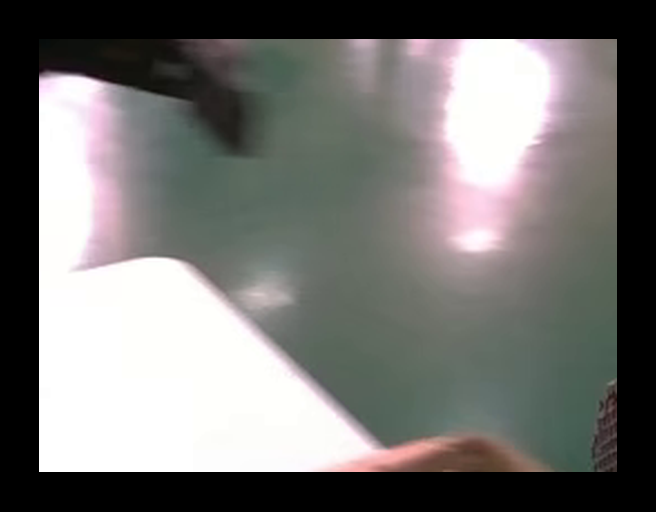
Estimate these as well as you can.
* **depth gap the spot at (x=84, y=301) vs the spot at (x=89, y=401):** 0.180m.
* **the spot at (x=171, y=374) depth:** 0.980m.
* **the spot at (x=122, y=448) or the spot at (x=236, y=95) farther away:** The spot at (x=122, y=448).
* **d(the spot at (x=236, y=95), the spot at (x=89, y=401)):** 0.679m.
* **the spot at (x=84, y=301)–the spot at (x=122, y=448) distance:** 0.288m.
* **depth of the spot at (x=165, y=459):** 0.859m.
